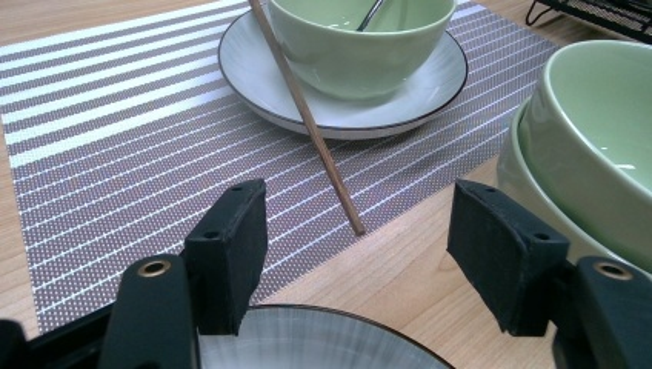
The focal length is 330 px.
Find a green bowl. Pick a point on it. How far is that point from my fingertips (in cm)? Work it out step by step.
Where the fingertips would meet: pixel (357, 204), depth ~ 11.2 cm
Green bowl: pixel (355, 65), depth ~ 19.4 cm
Forward = object depth - fingertip depth = 19.4 - 11.2 = 8.2 cm
Right of the fingertips ~ 0.7 cm
Down from the fingertips ~ -7.7 cm
Total distance = sqrt(forward**2 + right**2 + down**2) = sqrt(8.2**2 + 0.7**2 + (-7.7)**2) = 11.3 cm
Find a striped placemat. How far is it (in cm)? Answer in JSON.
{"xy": [134, 136], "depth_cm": 22.0}
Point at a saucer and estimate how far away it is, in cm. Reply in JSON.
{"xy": [359, 119], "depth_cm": 23.2}
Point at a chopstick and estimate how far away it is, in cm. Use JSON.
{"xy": [282, 62], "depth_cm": 21.6}
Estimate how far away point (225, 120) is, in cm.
23.4
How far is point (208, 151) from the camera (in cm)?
21.5
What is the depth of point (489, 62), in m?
0.304
